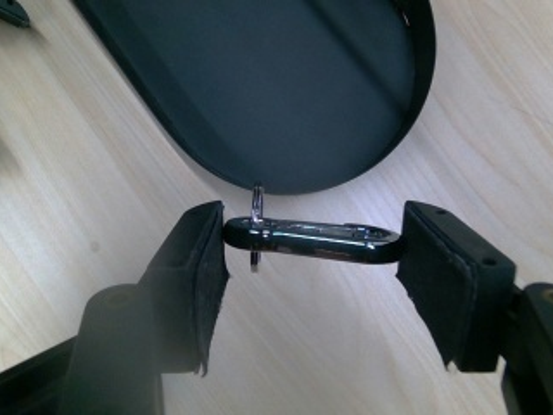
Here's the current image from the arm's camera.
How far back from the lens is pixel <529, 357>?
63 millimetres

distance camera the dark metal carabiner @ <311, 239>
94 millimetres

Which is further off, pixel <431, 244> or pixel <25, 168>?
Pixel <25, 168>

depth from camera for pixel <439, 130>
224 millimetres

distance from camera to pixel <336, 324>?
222 millimetres

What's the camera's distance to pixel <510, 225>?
222 millimetres

